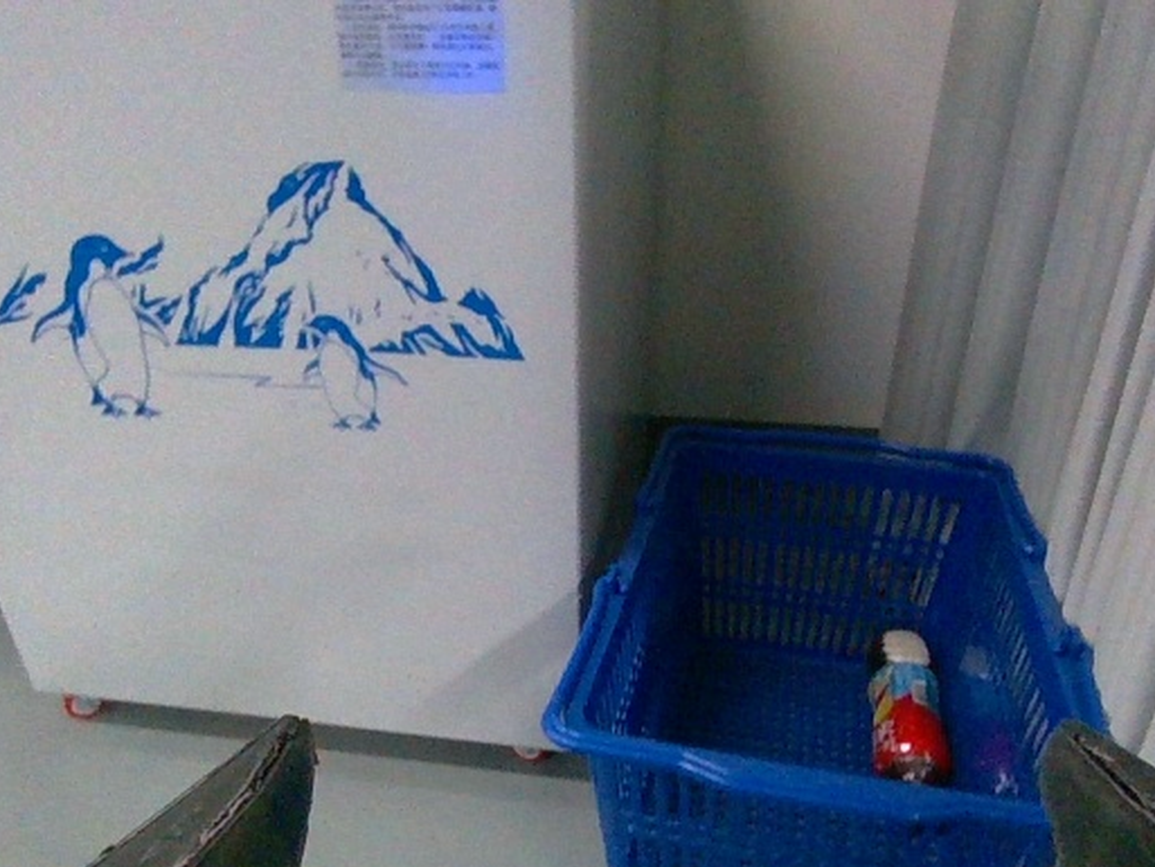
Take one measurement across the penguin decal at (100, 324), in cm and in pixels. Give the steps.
Physical span ~ 9.0 cm
Endpoints: (44, 315), (164, 334)
Span in pixels = sqrt((164 - 44)**2 + (334 - 315)**2) = 121 px
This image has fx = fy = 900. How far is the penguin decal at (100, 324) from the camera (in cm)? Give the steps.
Distance from the camera = focal length * physical span / span in pixels = 900 * 9.0 / 121 = 66.9 cm
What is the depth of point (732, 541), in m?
0.90
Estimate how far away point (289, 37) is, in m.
0.53
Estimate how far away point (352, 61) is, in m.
0.53
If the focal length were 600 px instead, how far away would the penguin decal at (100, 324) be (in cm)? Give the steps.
Distance from the camera = focal length * physical span / span in pixels = 600 * 9.0 / 121 = 44.6 cm
